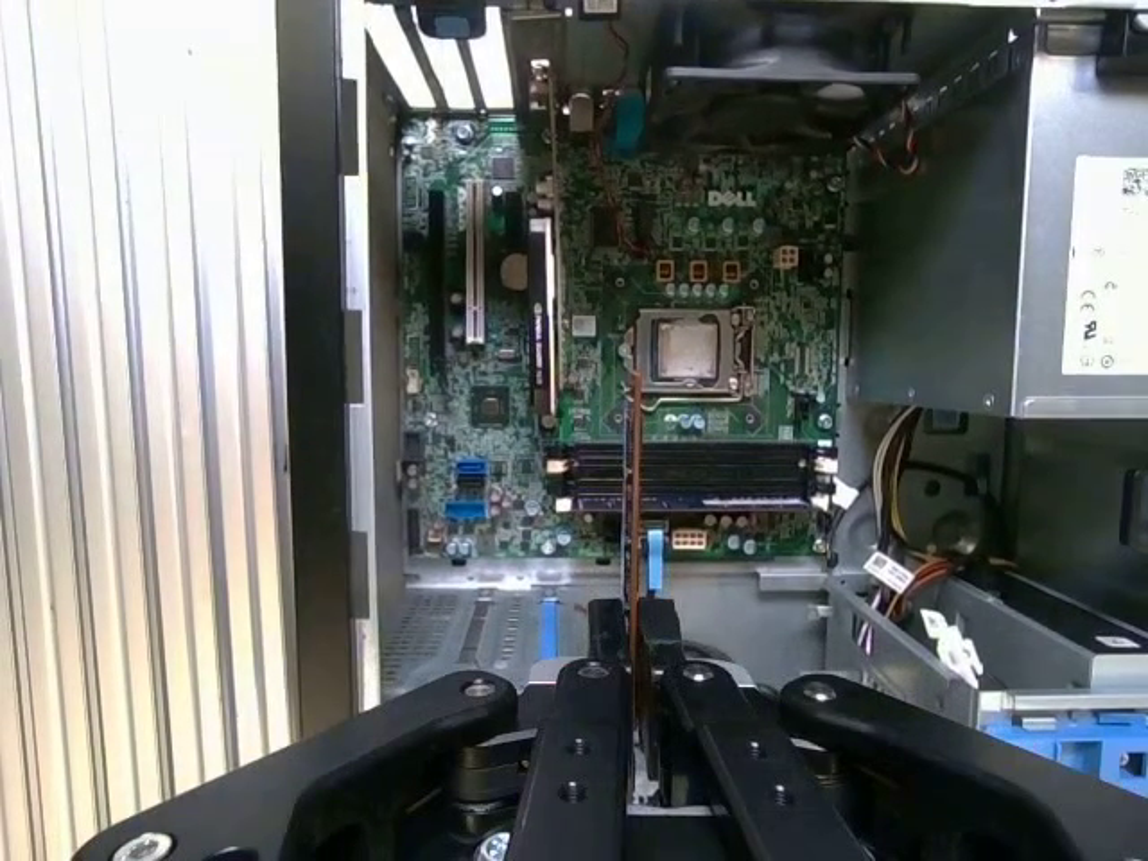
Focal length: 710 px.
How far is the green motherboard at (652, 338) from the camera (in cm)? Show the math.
Actual size ≈ 24.2 cm
Endpoints: (404, 341), (836, 337)
Size in pixels = √((836 − 404)² + (341 − 337)²) = 432 px
Depth = focal length × actual size ÷ size in pixels = 710 × 24.2 ÷ 432 = 39.8 cm
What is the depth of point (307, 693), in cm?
24.9
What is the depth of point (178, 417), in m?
0.407
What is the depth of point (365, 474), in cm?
24.9
